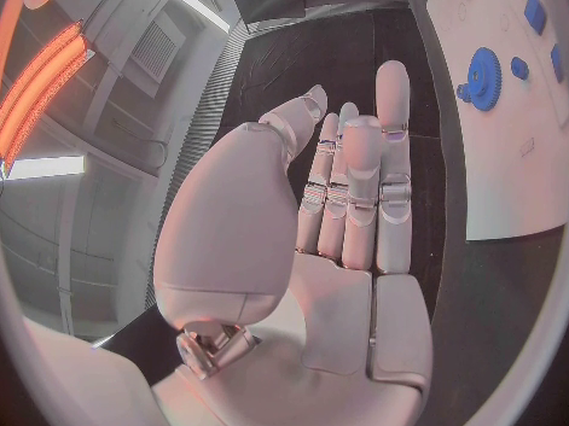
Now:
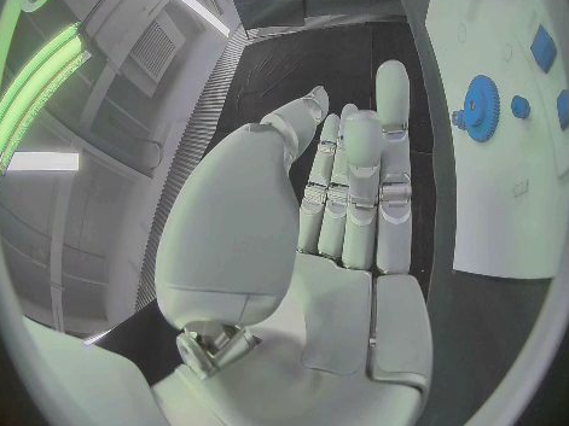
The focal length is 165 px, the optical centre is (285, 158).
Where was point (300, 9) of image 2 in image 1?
[300, 0]
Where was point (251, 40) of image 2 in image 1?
[252, 34]
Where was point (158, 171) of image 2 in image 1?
[164, 170]
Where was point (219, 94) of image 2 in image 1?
[221, 90]
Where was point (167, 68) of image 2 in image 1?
[168, 67]
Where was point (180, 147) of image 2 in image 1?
[185, 145]
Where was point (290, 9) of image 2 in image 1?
[290, 0]
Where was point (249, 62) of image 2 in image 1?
[250, 56]
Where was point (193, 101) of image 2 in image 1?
[196, 99]
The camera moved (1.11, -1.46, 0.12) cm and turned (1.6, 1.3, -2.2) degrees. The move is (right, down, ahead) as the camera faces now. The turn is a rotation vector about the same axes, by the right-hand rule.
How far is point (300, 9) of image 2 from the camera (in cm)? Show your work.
Same point in image 1: (300, 0)
Lens distortion: too large to triangulate
Depth ≈ 103.0 cm
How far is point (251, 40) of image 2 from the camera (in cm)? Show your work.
Same point in image 1: (252, 34)
Lens distortion: too large to triangulate
Depth ≈ 143.1 cm
